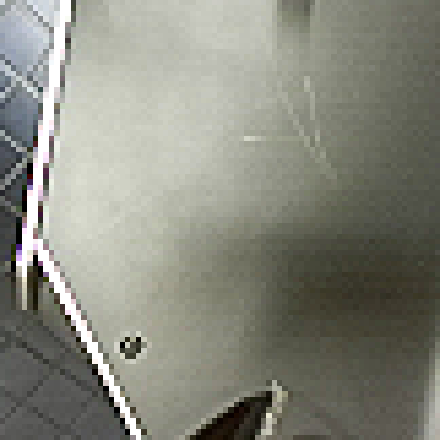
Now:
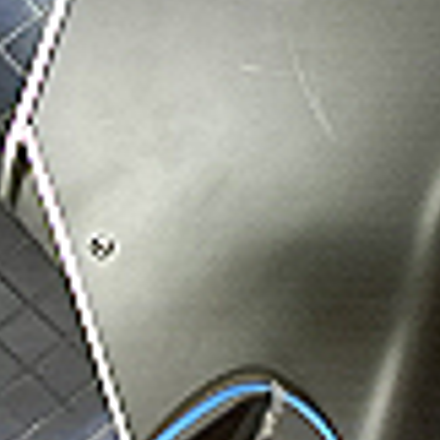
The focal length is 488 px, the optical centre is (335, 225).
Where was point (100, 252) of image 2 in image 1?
[130, 352]
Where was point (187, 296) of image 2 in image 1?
[223, 379]
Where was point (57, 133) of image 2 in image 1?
[68, 241]
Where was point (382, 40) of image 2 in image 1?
[380, 87]
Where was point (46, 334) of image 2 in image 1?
[77, 393]
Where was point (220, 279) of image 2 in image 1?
[253, 357]
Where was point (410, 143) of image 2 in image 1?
[423, 187]
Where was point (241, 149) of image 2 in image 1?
[255, 222]
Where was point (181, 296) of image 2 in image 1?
[218, 379]
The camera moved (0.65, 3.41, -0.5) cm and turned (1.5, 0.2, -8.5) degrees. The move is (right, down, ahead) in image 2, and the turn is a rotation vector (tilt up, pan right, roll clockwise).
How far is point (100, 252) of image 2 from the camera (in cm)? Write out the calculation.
Same point in image 1: (130, 352)
Lens distortion: small
With the camera's turn undone = (130, 352) rotated by (-1.5, -0.2, 8.5) degrees = (109, 334)
Shift in y = 334 - 252 = 82 px
Pixels from centre = 334 - 225 = 109 px
Depth = (focal length * move down - pixels from centre * move ahead) / shift = (488 * 3.41 - 109 * (-0.5)) / 82 = (1664.08 - (-54.5)) / 82 = 1718.58 / 82 = 21.0 cm
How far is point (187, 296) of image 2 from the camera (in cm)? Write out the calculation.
Same point in image 1: (223, 379)
Lens distortion: small
With the camera's turn undone = (223, 379) rotated by (-1.5, -0.2, 8.5) degrees = (198, 375)
Shift in y = 375 - 296 = 79 px
Pixels from centre = 375 - 225 = 150 px
Depth = (focal length * move down - pixels from centre * move ahead) / shift = (488 * 3.41 - 150 * (-0.5)) / 79 = (1664.08 - (-75)) / 79 = 1739.08 / 79 = 22.0 cm
